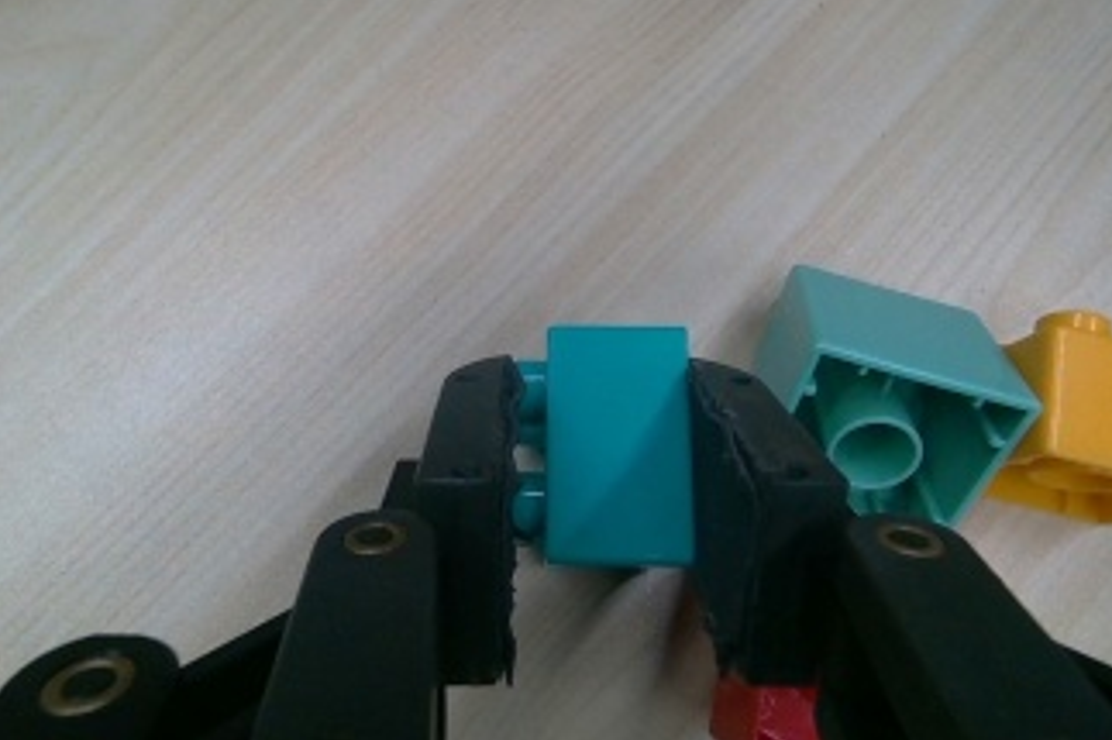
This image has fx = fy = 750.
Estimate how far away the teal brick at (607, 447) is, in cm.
9.8
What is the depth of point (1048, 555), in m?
0.125
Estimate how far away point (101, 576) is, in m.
0.122
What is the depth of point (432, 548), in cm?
7.0
